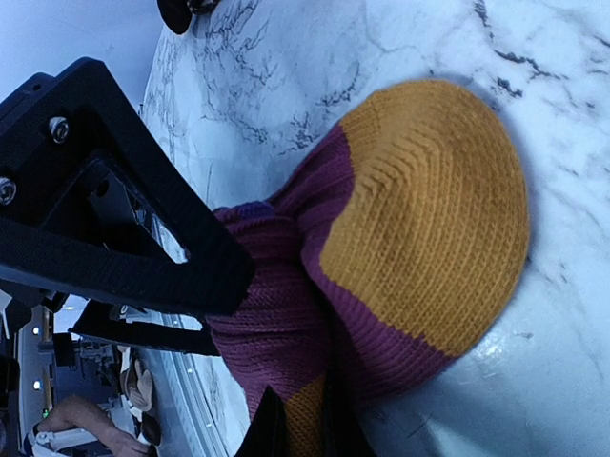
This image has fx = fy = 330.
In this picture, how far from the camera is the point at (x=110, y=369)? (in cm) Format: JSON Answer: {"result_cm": 278.3}
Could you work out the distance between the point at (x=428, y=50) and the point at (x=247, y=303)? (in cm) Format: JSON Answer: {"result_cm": 7.9}
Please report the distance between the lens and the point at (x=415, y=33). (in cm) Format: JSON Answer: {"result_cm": 7.1}
